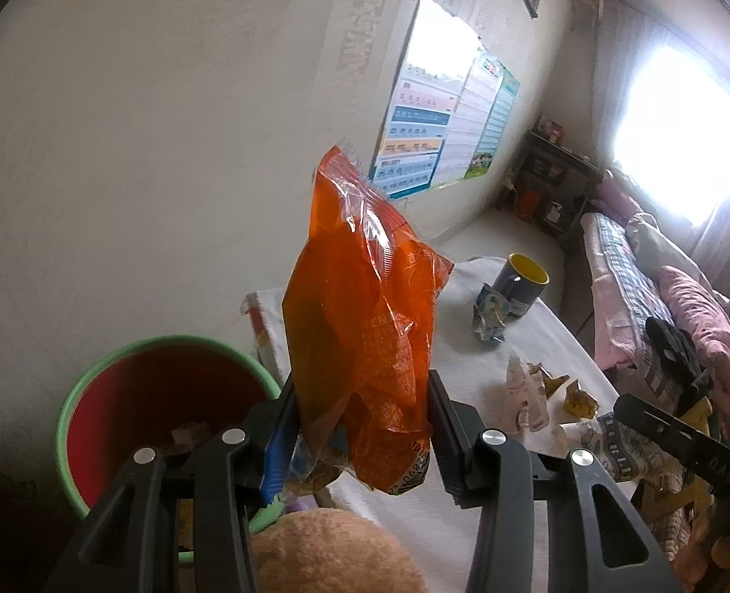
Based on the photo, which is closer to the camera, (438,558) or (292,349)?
(292,349)

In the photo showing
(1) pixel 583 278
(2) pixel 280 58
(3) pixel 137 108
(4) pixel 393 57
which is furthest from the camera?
(1) pixel 583 278

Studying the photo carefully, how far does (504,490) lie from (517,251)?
2009 millimetres

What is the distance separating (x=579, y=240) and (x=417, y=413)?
2.467 meters

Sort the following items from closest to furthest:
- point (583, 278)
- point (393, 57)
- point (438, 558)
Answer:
point (438, 558), point (393, 57), point (583, 278)

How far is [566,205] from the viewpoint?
2.063 metres

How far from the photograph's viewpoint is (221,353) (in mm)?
296

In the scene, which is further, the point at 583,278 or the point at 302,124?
the point at 583,278

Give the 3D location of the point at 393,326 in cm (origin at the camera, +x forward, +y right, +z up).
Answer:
(9.4, 0.9, -0.9)

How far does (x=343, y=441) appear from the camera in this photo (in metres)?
0.096

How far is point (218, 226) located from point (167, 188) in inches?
4.77

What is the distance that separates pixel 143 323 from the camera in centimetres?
40.4

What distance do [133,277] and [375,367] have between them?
42.7 centimetres

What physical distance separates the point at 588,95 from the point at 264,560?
3.018m

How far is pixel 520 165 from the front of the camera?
213.7 cm

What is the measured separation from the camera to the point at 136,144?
258mm

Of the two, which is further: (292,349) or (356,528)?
(356,528)

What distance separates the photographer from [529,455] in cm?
6.5

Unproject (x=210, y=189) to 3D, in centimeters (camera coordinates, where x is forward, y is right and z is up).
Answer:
(39.4, -22.5, 15.7)

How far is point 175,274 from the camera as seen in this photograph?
0.420 metres

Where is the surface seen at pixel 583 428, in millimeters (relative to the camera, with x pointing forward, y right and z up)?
(146, 137, -82)

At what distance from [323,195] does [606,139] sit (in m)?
2.841

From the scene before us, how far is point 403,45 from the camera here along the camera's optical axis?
1.622 ft
